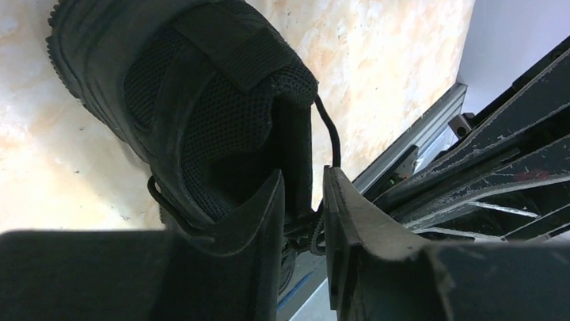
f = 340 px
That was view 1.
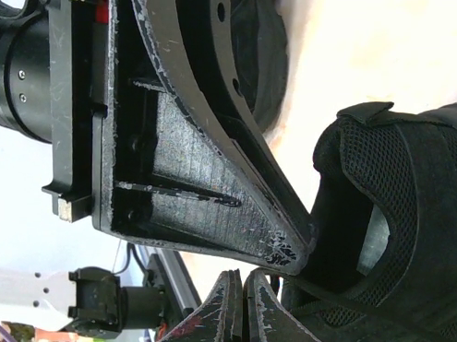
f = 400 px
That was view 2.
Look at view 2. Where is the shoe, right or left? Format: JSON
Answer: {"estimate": "right"}
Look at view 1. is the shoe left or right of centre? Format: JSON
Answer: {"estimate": "left"}
